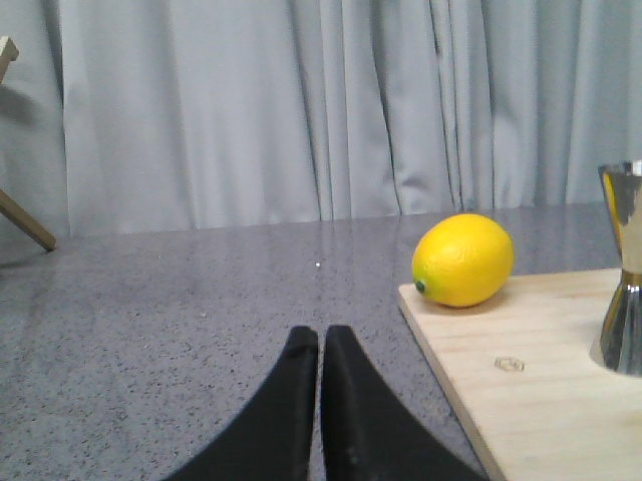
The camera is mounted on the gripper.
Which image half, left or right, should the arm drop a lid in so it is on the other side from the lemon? left
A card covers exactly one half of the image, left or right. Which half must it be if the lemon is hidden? right
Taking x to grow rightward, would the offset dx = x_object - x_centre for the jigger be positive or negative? positive
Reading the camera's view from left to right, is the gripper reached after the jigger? no
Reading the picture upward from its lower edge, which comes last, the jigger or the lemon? the lemon
